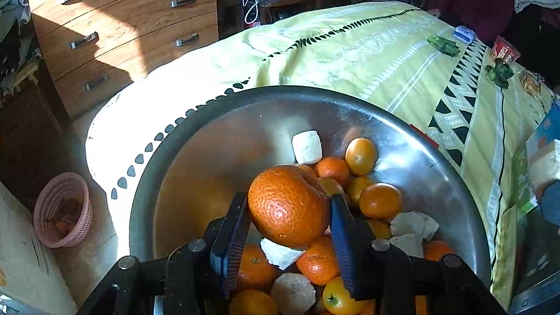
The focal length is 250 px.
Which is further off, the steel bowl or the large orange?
steel bowl
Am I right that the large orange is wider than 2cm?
yes
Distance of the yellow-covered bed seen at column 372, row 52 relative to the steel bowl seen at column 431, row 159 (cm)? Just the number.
35.9
